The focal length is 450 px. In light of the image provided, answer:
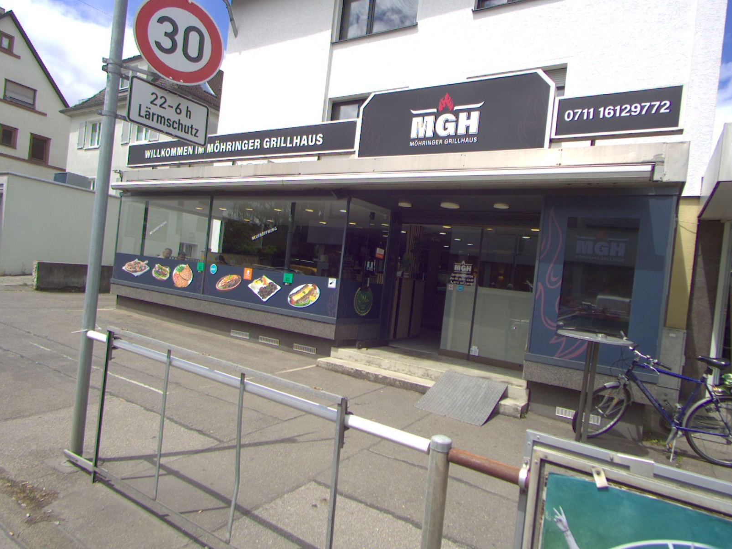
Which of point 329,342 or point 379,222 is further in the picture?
point 379,222

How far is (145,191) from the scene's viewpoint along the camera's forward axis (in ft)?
33.0

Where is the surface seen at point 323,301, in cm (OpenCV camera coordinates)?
(-69, 42, 727)

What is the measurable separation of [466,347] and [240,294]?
4.13 meters

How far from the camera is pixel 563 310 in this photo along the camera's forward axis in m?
5.41

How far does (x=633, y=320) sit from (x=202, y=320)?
739 centimetres

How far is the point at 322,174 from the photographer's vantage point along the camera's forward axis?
7.36 meters

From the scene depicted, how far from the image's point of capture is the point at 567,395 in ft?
17.6

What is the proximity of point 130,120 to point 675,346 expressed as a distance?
7420 mm

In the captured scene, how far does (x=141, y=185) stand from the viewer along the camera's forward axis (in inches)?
370

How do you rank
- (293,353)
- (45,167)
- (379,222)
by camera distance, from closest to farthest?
1. (293,353)
2. (379,222)
3. (45,167)

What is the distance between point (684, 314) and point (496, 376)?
11.3 feet

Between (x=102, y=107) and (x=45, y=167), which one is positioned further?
(x=45, y=167)

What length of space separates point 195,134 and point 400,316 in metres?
5.91

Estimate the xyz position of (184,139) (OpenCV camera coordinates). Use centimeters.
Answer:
(-134, -96, 336)

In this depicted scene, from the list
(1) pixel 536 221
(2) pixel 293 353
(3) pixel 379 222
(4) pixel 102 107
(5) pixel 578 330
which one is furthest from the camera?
(3) pixel 379 222

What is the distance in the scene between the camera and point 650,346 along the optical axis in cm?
488

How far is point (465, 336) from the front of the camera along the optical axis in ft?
24.7

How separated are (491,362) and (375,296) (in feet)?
7.15

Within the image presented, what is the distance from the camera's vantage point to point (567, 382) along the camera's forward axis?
17.2ft

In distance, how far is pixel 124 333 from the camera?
801cm

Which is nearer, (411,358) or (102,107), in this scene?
(102,107)

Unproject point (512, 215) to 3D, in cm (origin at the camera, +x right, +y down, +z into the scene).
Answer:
(228, -88, 704)
